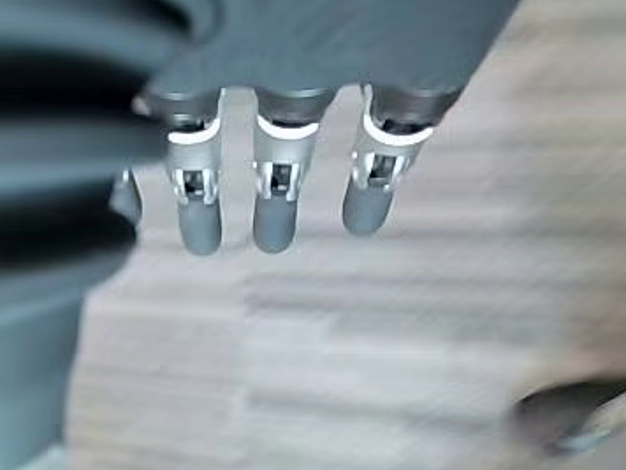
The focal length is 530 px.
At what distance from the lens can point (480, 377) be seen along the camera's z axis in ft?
1.724

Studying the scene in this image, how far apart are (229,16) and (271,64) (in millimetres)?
19

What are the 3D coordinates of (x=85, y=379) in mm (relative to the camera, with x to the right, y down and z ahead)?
(-278, 176, 602)

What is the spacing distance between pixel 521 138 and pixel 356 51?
466mm

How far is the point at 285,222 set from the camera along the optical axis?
18.7cm

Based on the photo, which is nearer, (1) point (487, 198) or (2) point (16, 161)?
(2) point (16, 161)

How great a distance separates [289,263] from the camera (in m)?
0.561

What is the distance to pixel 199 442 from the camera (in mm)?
576

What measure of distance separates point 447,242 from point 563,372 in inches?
5.98

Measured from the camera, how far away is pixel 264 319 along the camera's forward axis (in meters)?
0.565

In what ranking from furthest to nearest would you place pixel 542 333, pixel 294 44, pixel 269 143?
pixel 542 333
pixel 269 143
pixel 294 44

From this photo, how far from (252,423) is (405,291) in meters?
0.216

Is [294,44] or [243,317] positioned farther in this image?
[243,317]

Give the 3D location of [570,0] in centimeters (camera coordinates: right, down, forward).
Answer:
(20.1, -18.4, 51.5)

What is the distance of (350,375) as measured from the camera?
548mm

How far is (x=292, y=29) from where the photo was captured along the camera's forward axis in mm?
84

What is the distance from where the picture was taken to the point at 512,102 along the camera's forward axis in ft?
1.723

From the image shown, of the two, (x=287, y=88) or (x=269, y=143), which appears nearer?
(x=287, y=88)

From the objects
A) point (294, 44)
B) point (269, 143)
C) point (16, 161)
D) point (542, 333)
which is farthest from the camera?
point (542, 333)

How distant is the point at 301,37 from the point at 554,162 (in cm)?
47.7

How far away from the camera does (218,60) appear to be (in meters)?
0.089

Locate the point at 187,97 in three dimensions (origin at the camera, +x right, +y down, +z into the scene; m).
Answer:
(-0.026, -0.028, 0.114)

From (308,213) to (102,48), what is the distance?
0.502 meters
